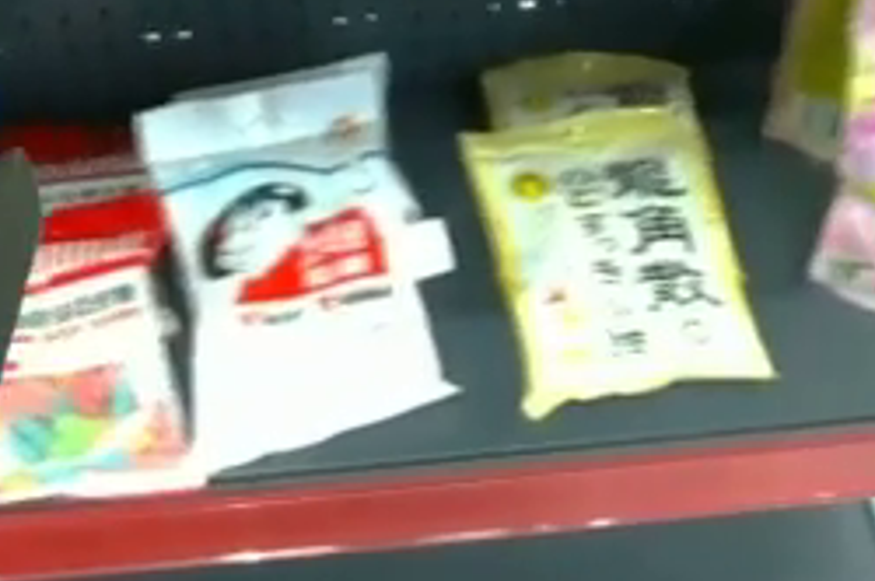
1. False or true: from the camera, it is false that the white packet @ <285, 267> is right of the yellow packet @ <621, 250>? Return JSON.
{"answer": "true"}
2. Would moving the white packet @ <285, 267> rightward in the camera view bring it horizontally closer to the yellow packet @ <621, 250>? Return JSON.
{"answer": "yes"}
